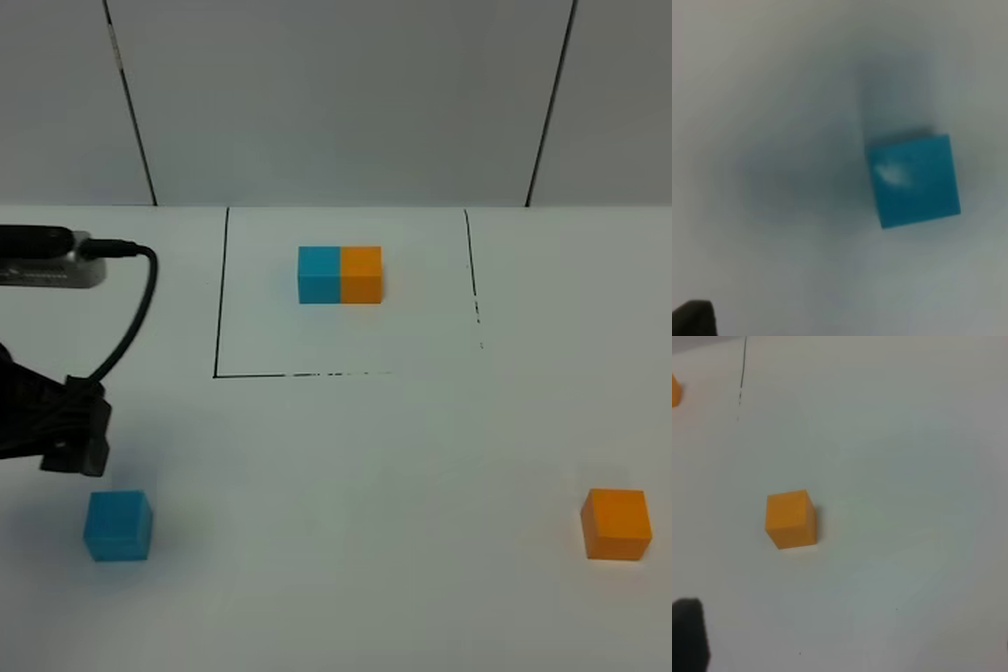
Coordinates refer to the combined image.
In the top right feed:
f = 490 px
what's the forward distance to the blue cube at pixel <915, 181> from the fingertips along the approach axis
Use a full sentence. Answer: The fingertips would come level with the blue cube at pixel <915, 181> after a forward move of 120 mm.
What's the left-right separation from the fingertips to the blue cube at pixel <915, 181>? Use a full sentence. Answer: The horizontal offset in the image from the tool tip to the blue cube at pixel <915, 181> is 7 mm right.
